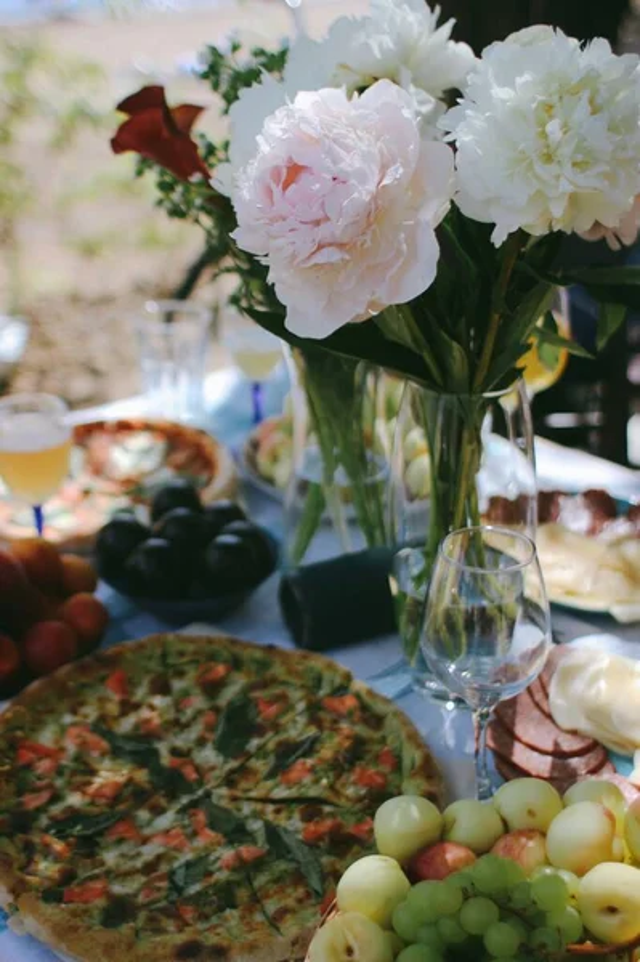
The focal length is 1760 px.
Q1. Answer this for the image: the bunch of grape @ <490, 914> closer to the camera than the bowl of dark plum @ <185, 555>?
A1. Yep.

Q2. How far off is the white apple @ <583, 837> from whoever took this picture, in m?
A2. 1.07 m.

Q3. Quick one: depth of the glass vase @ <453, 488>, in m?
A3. 1.28 m.

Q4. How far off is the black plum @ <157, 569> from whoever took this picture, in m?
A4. 1.48 m.

